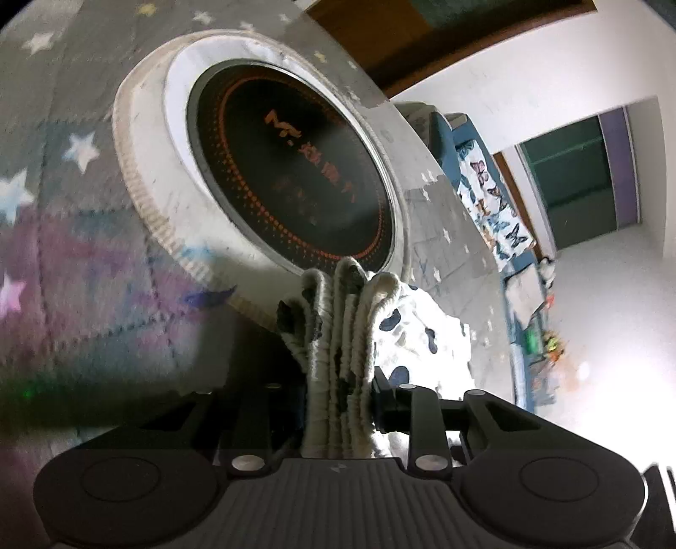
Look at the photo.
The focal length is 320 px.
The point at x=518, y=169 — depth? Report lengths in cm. 245.4 cm
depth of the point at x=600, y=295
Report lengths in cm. 266.0 cm
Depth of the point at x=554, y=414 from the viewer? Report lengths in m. 2.421 m
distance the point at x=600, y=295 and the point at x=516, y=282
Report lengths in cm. 127.1 cm
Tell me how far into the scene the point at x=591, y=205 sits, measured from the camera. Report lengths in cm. 270.6 cm
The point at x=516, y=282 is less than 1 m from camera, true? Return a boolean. false
